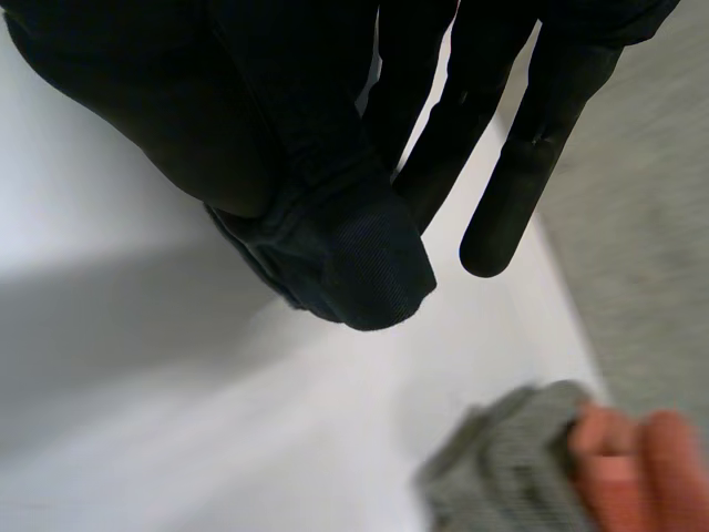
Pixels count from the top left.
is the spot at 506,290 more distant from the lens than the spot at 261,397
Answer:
Yes
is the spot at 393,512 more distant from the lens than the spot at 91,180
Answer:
Yes
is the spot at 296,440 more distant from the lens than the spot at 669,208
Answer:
No
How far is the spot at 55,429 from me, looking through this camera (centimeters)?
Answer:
21.1 cm
